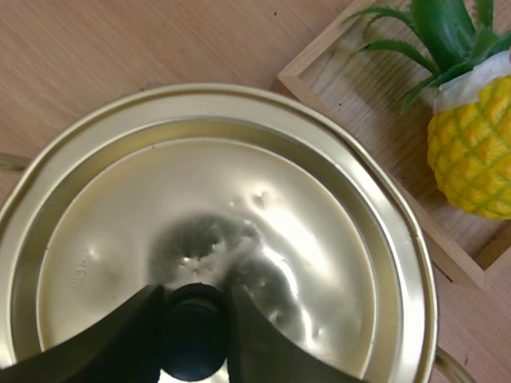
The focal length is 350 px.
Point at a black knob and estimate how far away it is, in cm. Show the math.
Position in the image: (194, 335)
Edges: (195, 283), (195, 380)
Span in pixels = 380 − 283 = 97 px
Actual span ≈ 3.2 cm
Depth = focal length × actual span ÷ span in pixels = 350 × 3.2 ÷ 97 = 11.5 cm
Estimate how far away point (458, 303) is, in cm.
20.8
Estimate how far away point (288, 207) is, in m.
0.134
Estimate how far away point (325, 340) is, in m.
0.135
